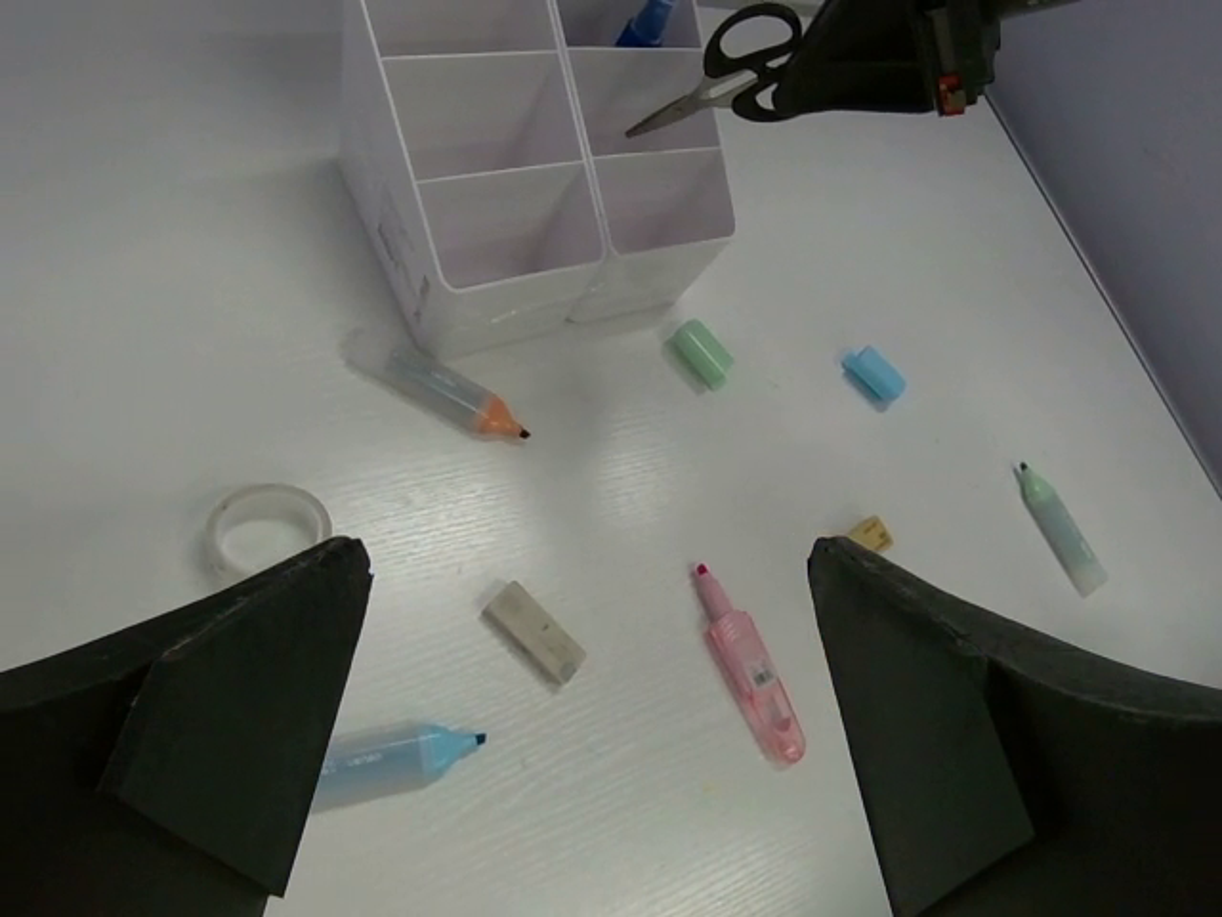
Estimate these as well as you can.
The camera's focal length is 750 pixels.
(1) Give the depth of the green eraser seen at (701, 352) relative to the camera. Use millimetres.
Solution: Around 466 millimetres.
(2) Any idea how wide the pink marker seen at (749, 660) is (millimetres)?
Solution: Approximately 28 millimetres.
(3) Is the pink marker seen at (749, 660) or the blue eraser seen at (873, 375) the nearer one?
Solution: The pink marker is closer to the camera.
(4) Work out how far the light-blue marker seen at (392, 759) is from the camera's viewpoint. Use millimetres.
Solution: The camera is 320 millimetres from the light-blue marker seen at (392, 759).
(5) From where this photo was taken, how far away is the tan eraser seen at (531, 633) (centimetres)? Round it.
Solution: Close to 37 centimetres.
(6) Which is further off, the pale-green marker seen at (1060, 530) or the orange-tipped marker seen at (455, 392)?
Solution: the pale-green marker
